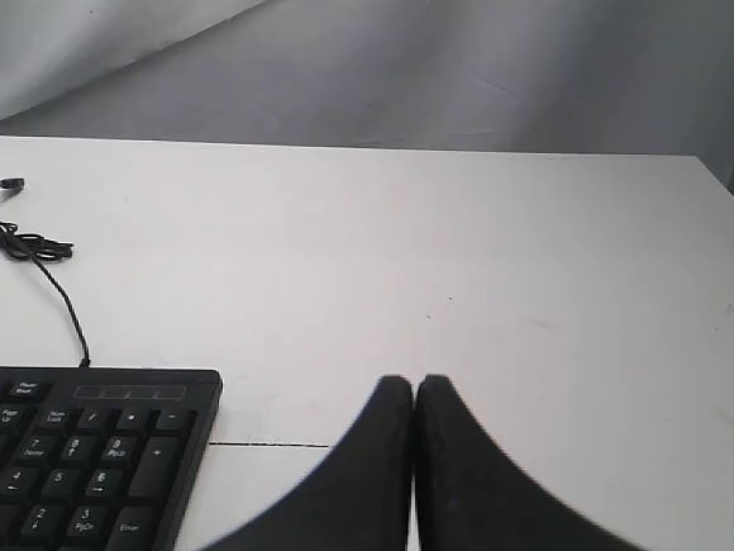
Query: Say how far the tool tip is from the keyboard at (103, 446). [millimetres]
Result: 236
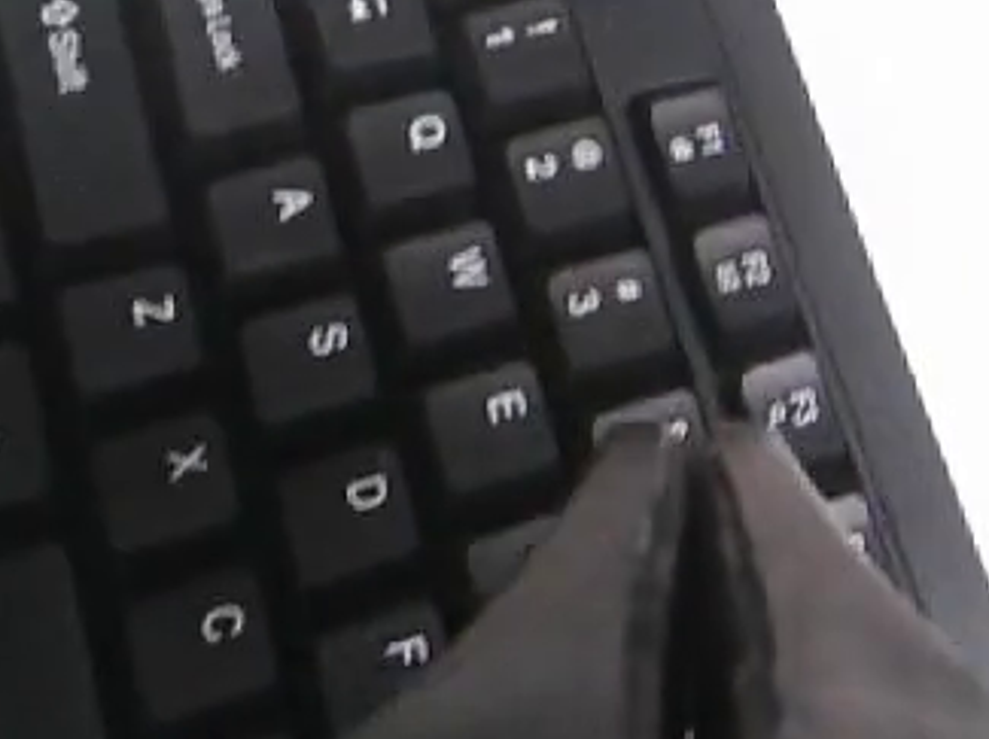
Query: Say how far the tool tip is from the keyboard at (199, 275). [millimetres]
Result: 90
